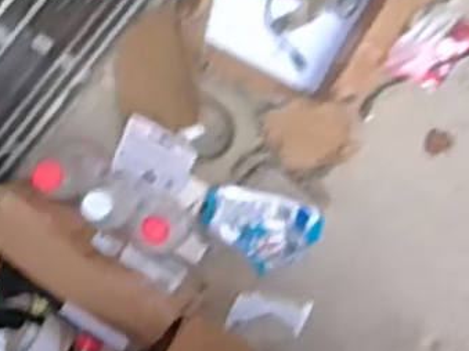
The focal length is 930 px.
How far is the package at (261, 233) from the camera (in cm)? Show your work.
Edges: (201, 203), (317, 242)
Actual size ≈ 16.2 cm
Size in the image = sqrt((317 - 201)^2 + (242 - 203)^2) = 122 px
Distance from the camera = focal length * actual size / size in the image = 930 * 16.2 / 122 = 123.5 cm
